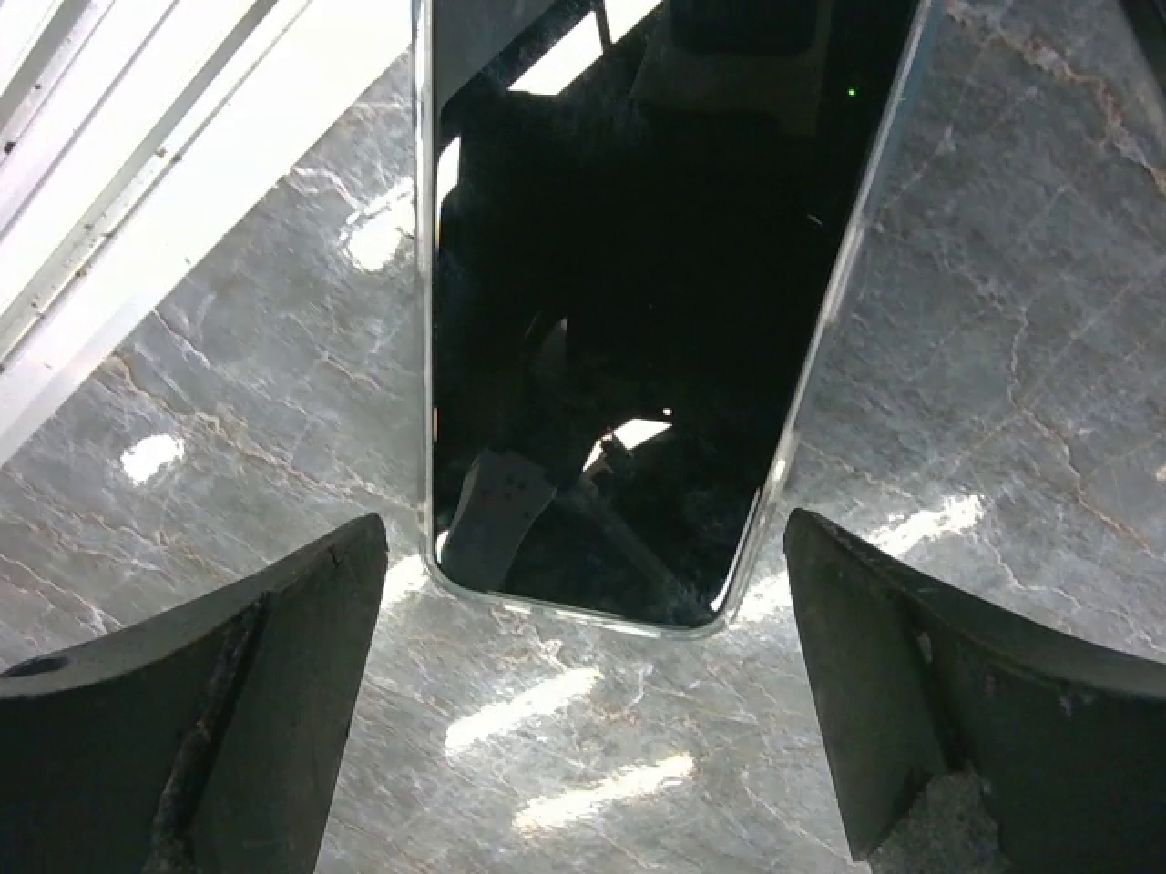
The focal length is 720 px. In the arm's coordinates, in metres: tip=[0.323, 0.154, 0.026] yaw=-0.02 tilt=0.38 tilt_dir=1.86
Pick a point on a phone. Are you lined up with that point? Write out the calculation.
Phone: at (638, 310)
Spot straight below the gripper: (589, 512)
Offset right in the picture ~ 0.009 m
Offset up in the picture ~ 0.046 m
Picture right, in the arm's axes = (cos(yaw), sin(yaw)) = (cos(-0.02), sin(-0.02)) = (1.000, -0.020)
Picture up, in the arm's axes = (-sin(yaw), cos(yaw)) = (0.020, 1.000)
Move = offset right * picture right + offset up * picture up = 0.009 * (1.000, -0.020) + 0.046 * (0.020, 1.000) = (0.010, 0.046) m
Target = tip + move = (0.323, 0.154) + (0.010, 0.046) = (0.333, 0.200) m
Distance to move = sqrt(0.010**2 + 0.046**2) = 0.047 m
Lined up (within 0.02 m)? 0.047 >= 0.02, so no
